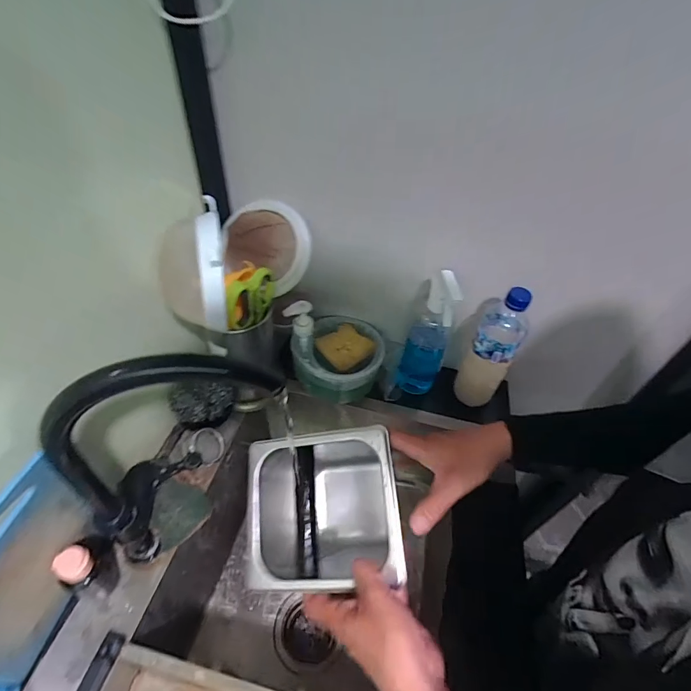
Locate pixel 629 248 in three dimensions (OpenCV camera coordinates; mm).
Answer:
(380, -130, 512)

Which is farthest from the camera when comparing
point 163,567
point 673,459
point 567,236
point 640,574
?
point 567,236

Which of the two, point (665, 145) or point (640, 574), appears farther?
point (665, 145)

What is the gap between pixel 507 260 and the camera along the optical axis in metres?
0.547

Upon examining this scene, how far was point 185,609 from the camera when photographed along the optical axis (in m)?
0.583

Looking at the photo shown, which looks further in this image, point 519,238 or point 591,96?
point 519,238

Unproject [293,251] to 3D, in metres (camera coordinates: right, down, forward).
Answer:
(-0.072, -0.131, 0.533)

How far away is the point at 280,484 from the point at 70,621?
24.8 cm

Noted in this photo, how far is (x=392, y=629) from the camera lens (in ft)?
1.046

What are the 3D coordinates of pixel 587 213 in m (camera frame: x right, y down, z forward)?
(0.303, -0.165, 0.479)

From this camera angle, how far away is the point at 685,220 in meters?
0.476

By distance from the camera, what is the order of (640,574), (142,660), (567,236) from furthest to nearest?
(567,236), (142,660), (640,574)

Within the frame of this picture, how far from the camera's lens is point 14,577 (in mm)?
330

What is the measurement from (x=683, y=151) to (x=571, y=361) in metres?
0.335

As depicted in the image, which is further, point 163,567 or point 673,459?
point 163,567

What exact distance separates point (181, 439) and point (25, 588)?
23.7 cm

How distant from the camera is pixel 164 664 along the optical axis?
393 mm

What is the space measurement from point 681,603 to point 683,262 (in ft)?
1.483

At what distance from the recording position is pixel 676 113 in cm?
37.7

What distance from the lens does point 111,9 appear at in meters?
0.368

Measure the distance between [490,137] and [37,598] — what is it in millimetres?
644

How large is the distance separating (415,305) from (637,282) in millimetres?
313

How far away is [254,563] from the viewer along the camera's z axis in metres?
0.421
